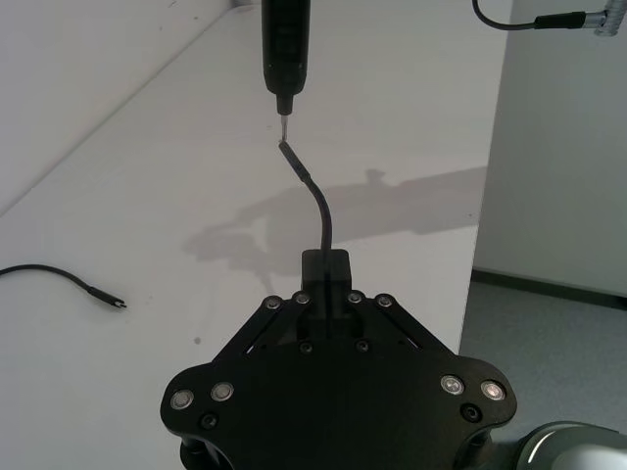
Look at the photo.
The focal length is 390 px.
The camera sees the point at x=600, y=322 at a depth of 110.0cm.
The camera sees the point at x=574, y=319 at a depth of 110.9cm.
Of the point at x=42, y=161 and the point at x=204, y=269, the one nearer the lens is the point at x=204, y=269.
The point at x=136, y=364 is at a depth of 30.9cm.
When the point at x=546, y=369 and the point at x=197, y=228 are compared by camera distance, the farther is the point at x=546, y=369.
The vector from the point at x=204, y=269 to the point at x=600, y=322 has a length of 121.0cm.
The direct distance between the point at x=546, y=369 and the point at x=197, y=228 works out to 103.5cm.
